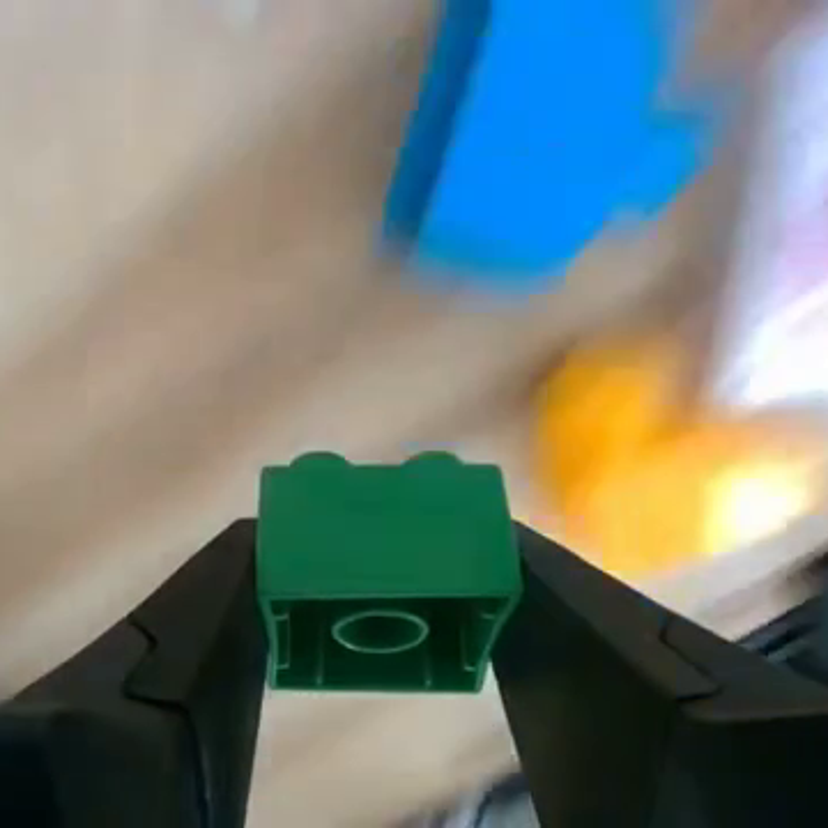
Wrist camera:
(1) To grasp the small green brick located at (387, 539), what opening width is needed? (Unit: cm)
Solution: 3.0 cm.
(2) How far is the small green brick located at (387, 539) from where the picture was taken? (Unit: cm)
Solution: 8.6 cm.
